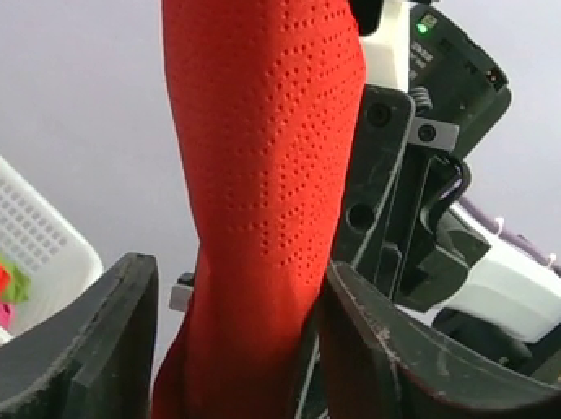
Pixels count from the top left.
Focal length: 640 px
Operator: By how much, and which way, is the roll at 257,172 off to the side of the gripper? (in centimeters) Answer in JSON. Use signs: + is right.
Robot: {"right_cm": 0.4}
